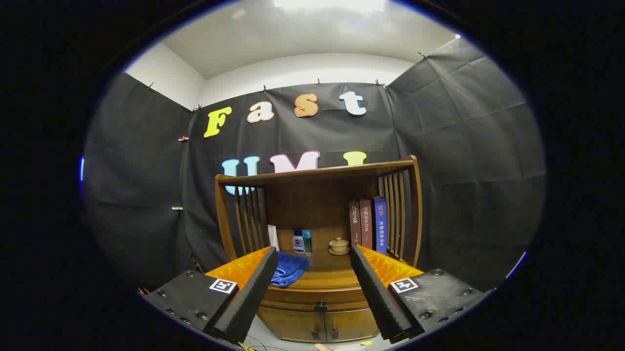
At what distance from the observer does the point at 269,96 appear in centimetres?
120.7

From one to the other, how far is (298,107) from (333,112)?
0.30m

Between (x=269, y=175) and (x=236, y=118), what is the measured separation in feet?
3.76

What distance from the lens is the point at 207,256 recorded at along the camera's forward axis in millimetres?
1005

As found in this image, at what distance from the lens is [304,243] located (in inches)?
24.67

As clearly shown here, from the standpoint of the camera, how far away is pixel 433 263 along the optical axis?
665 millimetres

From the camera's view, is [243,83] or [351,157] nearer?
[351,157]

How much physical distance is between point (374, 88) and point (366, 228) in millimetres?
1515

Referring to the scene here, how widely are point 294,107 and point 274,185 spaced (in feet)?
2.97

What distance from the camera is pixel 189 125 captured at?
110.8cm

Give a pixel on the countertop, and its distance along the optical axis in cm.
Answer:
[337, 273], 44.1 cm

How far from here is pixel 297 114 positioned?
1193 millimetres

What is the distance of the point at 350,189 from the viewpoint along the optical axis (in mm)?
699

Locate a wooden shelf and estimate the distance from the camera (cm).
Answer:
(317,173), 38.9 cm

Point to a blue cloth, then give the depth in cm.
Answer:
(289, 268), 41.7 cm

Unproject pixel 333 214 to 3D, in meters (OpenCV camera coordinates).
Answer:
(0.077, 0.165, 0.700)

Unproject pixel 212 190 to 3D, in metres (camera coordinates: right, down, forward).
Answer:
(-0.814, 0.079, 1.065)

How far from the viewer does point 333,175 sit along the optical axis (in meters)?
0.46

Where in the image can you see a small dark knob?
(320,306)

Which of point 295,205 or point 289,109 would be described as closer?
point 295,205

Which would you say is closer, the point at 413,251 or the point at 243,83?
the point at 413,251

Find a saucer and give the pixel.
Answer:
(339, 253)
